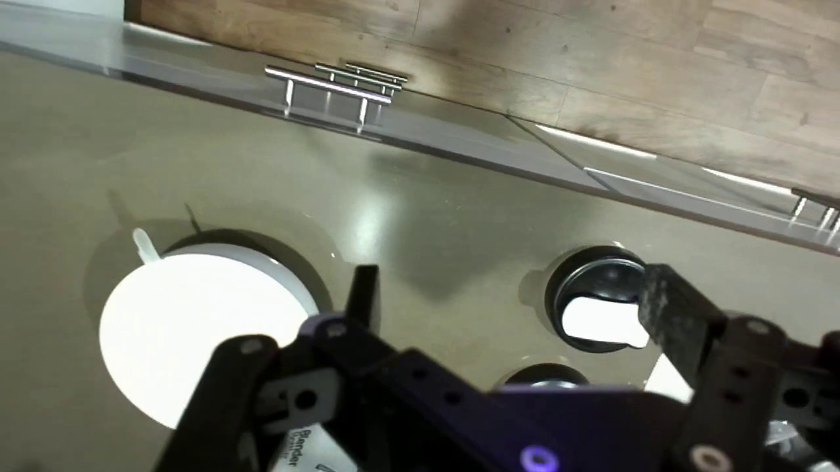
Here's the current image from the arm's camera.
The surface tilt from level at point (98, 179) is 0°.
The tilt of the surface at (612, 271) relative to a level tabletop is 21°.
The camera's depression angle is 70°.
